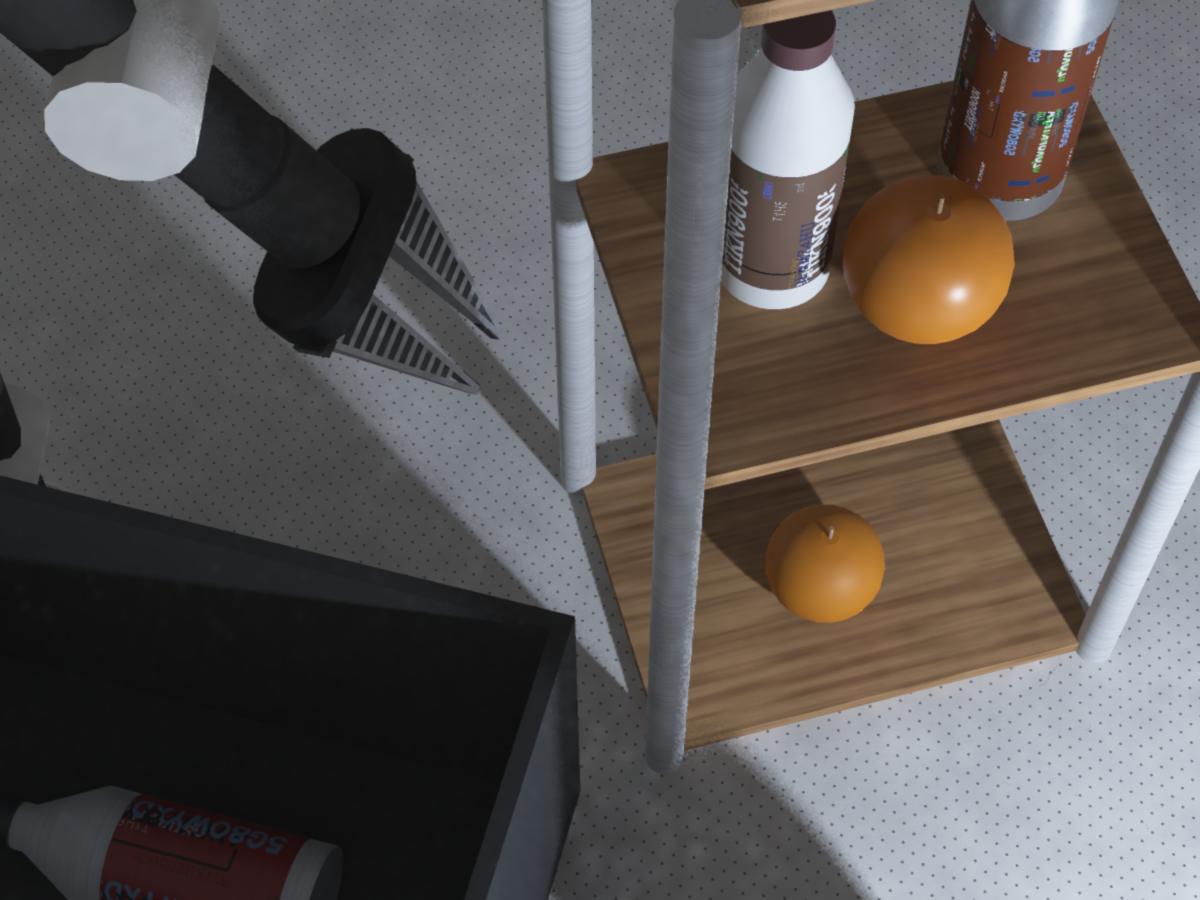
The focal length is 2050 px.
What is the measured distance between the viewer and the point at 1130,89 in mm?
1438

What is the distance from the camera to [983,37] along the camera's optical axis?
0.904 m

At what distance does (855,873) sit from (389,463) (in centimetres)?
38.3

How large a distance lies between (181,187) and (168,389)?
16.5 cm

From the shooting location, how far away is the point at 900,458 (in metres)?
1.269

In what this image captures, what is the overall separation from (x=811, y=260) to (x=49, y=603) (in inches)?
18.50

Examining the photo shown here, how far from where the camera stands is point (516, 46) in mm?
1461

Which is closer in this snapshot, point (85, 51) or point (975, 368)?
point (85, 51)

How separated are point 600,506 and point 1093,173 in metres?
0.385

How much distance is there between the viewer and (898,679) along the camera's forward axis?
1.191m

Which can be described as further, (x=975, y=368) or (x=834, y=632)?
(x=834, y=632)

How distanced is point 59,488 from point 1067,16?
0.669 m

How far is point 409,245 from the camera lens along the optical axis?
0.971m

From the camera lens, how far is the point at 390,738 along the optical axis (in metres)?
1.151

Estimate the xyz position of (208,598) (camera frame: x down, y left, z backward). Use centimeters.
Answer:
(7.7, 20.2, -105.5)

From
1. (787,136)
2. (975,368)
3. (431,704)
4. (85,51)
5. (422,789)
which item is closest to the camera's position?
(85,51)

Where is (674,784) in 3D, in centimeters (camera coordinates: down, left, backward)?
(19.1, -4.3, -116.8)

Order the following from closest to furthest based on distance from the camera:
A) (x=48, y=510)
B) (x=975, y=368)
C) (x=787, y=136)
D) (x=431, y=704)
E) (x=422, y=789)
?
(x=787, y=136), (x=975, y=368), (x=48, y=510), (x=431, y=704), (x=422, y=789)

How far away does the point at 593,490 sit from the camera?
1.258 m

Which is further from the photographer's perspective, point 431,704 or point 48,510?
point 431,704

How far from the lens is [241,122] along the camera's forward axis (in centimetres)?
84.5

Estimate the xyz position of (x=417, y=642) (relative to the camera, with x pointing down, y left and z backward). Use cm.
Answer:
(9.7, 9.2, -103.0)

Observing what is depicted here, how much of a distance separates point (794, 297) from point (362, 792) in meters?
0.405
